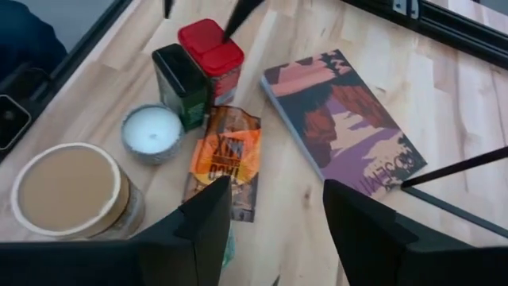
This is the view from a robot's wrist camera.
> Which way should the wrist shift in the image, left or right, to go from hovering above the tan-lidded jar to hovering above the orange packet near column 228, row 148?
right
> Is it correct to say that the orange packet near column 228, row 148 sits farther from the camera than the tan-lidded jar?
yes
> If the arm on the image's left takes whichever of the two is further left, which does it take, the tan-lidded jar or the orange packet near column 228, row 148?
the tan-lidded jar
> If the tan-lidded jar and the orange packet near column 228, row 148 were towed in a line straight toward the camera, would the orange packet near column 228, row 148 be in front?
no
